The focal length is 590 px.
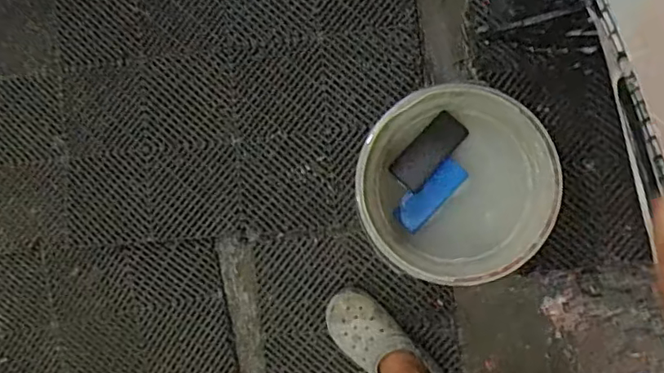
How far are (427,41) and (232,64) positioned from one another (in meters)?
0.420

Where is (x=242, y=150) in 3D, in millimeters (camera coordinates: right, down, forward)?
(-193, -78, 1269)

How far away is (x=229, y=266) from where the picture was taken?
1260 millimetres

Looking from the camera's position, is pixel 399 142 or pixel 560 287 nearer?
pixel 399 142

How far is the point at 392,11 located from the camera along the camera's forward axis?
47.78 inches

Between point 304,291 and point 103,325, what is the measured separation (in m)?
0.475

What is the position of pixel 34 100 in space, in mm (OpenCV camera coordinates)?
(-688, -199, 1359)

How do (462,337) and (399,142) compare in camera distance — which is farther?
(462,337)

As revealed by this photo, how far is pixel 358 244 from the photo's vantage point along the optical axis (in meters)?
1.227

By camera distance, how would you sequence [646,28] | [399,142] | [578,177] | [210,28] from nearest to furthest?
[646,28], [399,142], [578,177], [210,28]

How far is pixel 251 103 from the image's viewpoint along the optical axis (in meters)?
1.268

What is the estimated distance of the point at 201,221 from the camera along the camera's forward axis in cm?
126.4

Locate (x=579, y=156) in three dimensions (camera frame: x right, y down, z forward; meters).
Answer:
(0.484, -0.058, 1.147)

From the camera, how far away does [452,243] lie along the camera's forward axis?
3.310 feet

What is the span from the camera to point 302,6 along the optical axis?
123.7 cm

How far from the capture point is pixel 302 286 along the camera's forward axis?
124.4 centimetres

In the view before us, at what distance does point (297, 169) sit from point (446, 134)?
14.12 inches

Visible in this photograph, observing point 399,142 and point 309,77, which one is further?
point 309,77

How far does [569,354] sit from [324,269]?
51.6 cm

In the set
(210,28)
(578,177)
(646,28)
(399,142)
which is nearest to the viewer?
(646,28)

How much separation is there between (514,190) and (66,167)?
3.184ft

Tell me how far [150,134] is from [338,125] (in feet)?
1.363

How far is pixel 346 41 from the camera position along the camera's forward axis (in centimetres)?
121.4
